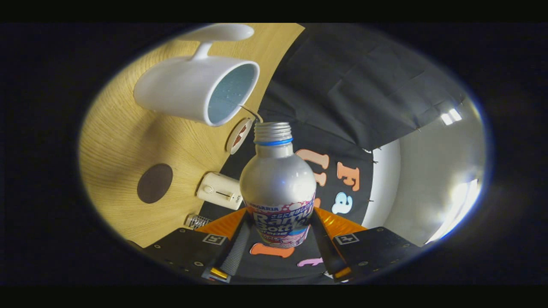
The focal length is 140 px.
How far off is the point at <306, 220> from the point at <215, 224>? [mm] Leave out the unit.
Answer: 80
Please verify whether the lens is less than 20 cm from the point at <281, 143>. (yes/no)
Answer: Yes
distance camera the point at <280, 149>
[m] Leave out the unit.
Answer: 0.100
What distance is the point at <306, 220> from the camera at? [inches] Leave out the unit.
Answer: 4.6
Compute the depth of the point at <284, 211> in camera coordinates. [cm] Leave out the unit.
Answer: 9.8
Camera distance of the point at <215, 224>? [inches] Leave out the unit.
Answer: 3.7
